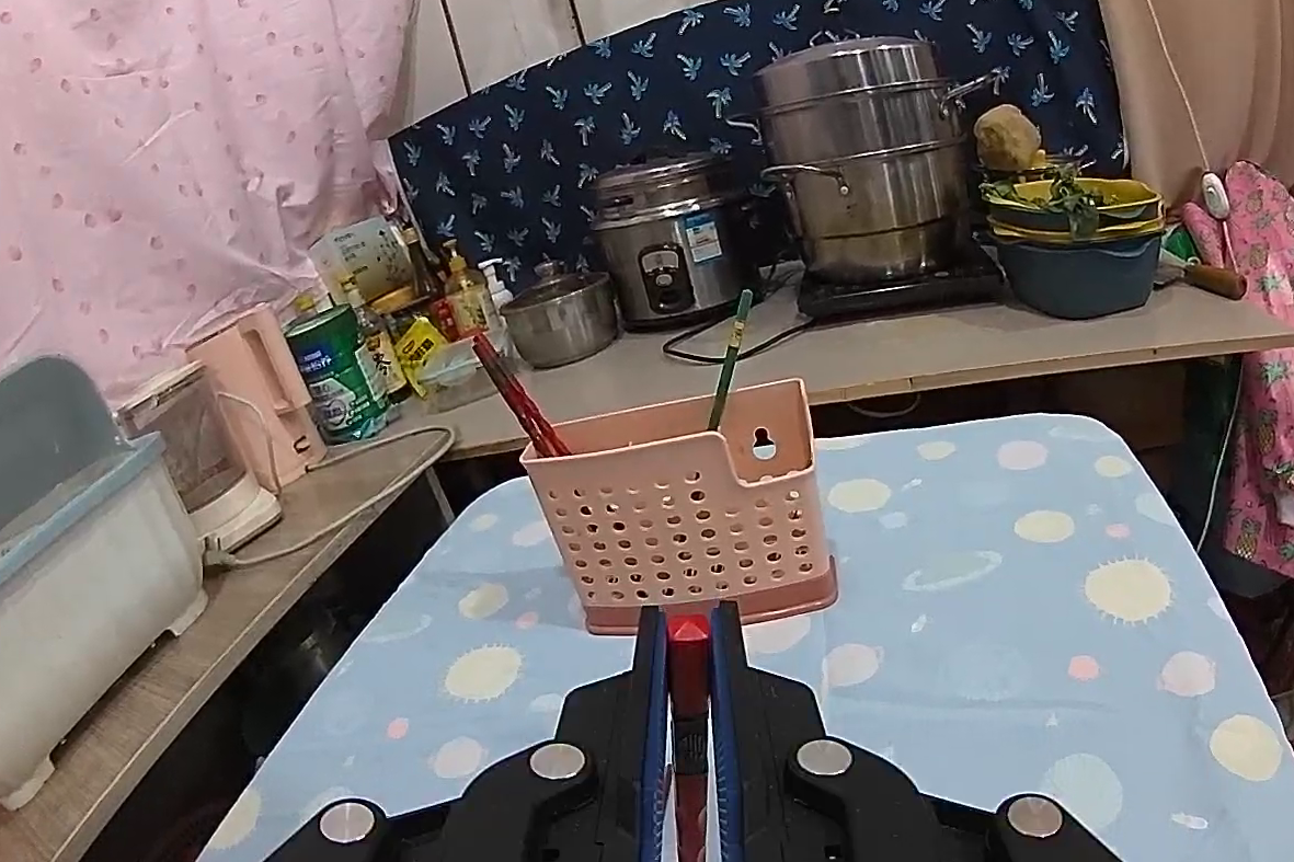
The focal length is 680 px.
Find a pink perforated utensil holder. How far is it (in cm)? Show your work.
Pixel: (670, 513)
Opposite edges: (556, 539), (818, 492)
Span in pixels = sqrt((818 - 556)^2 + (539 - 492)^2) = 266 px
Physical span ≈ 17.7 cm
Depth = focal length * physical span / span in pixels = 680 * 17.7 / 266 = 45.2 cm
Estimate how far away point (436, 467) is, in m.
0.877
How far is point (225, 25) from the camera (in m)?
0.818
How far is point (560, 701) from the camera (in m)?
0.427
